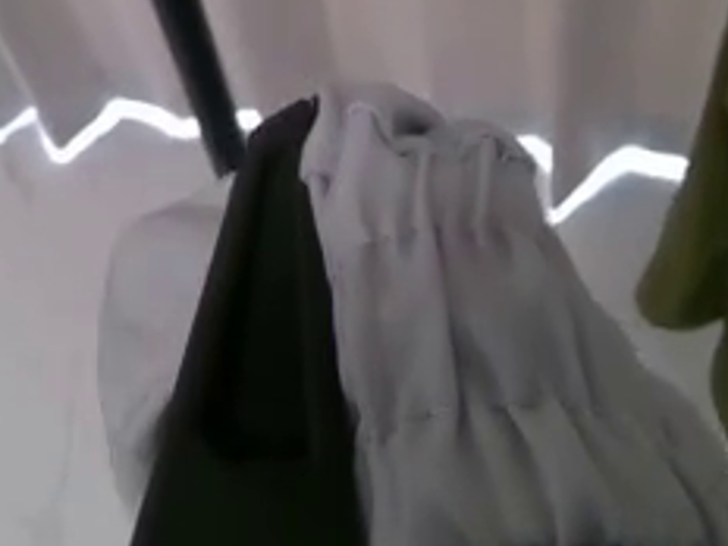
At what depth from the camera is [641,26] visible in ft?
4.175

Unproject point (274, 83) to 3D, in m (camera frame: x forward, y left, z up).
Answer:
(1.436, 0.129, 0.270)

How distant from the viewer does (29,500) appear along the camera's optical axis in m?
1.343

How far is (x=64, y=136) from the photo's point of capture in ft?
5.314

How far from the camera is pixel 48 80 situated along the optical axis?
1.526m

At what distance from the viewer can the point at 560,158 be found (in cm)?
143.6

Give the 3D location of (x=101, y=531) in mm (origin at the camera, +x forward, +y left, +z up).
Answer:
(1307, 336, -330)

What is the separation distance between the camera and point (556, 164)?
1437 millimetres

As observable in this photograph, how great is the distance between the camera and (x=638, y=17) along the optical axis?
1.263 metres

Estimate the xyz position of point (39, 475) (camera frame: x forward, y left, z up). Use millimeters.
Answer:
(1359, 437, -272)

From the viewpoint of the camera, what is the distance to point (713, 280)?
77.1 cm

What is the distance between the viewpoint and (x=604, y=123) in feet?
4.620
